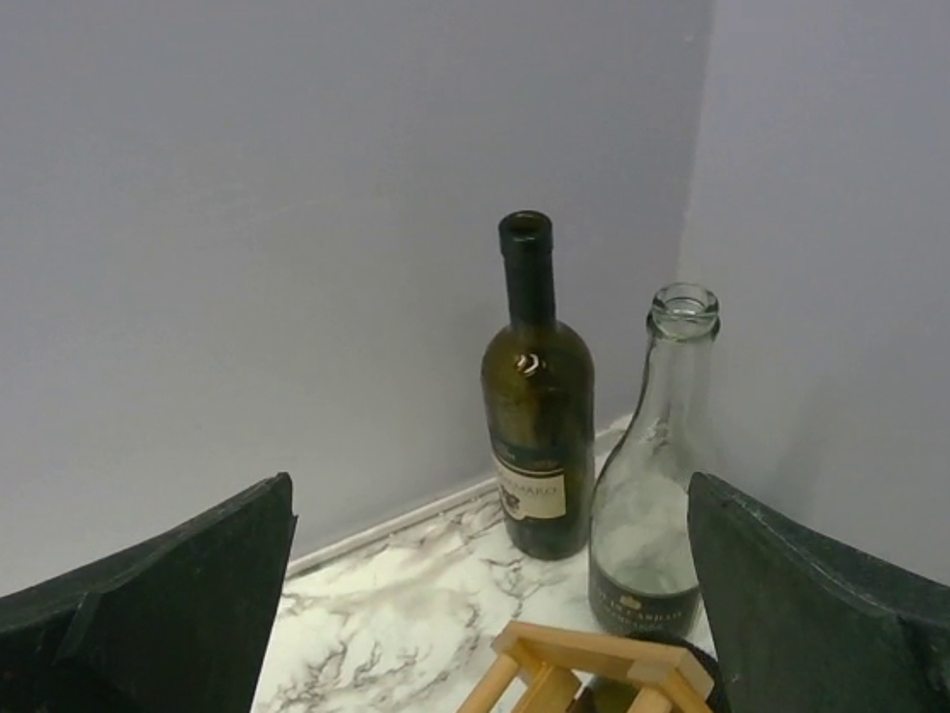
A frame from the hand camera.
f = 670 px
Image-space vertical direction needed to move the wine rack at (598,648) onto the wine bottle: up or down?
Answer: up
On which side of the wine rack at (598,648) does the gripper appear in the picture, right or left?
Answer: left
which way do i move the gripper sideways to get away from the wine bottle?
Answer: left
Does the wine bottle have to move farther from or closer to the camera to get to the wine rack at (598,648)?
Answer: closer
